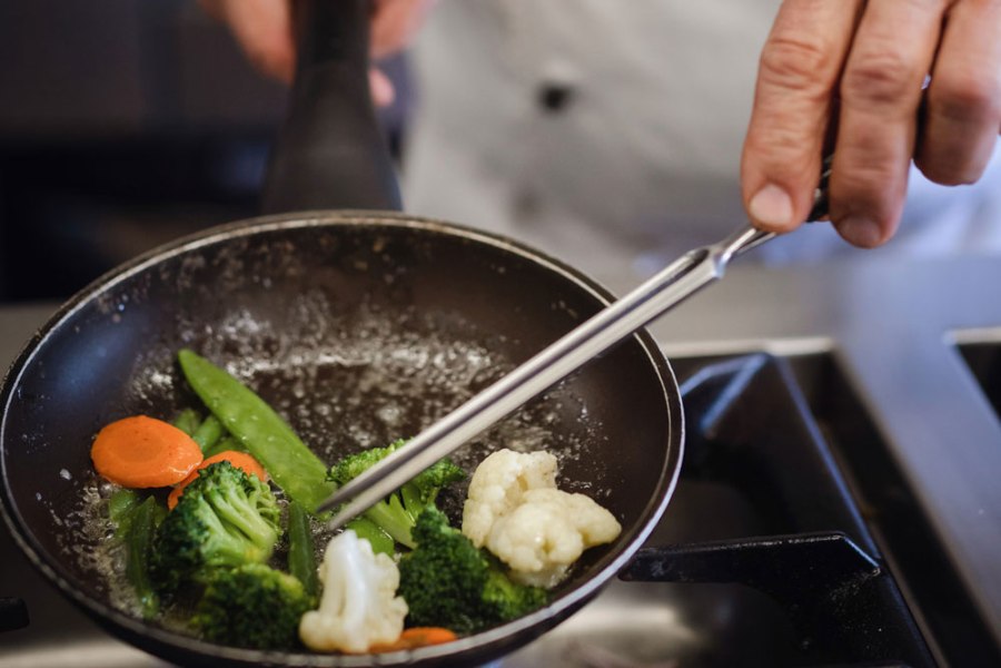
How much is the distance from the carrot slice at [144, 452] to the metal tong at [553, 366]? ~14.7 cm
Give me the range from the camera to the white cauliflower at [532, 517]. ~46.6 cm
what is distance of the carrot slice at [144, 452] to the camera ~50.2 cm
Camera-to-broccoli floret at [458, 581] range? ~45.5 cm
Tell me the distance from the viewpoint to the green vegetable at [258, 431]. ~52.8 cm
What's the z-distance of the metal tong at [553, 366] from the camera? ~45.9 cm
